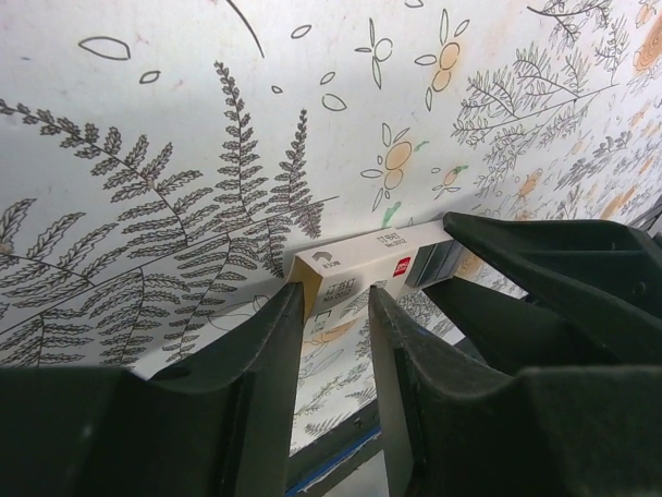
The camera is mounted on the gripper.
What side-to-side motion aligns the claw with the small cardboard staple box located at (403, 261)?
0.026 meters to the right.
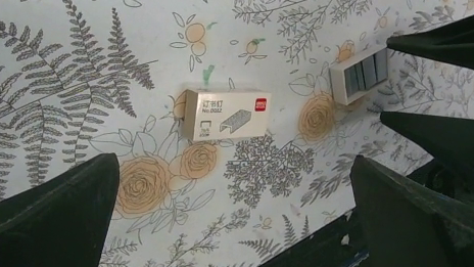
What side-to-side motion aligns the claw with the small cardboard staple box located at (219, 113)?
0.011 meters to the left.
